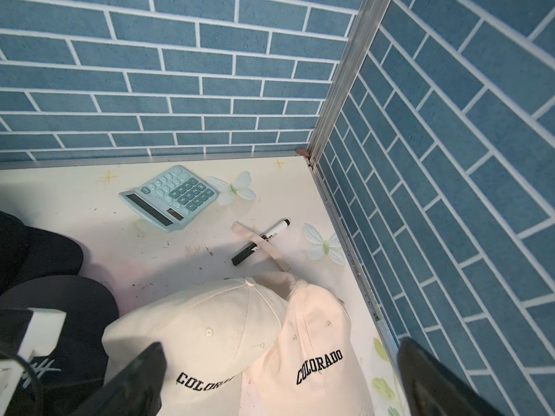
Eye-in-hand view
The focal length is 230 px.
For the fingertips to be even with the loose strap at 272,254, the arm must advance 332 mm.
Compared with the fingertips, the marker at 278,227 sits off to the side by 2 mm to the right.
The marker at 278,227 lies ahead of the gripper tips, along the gripper axis, by 389 mm.
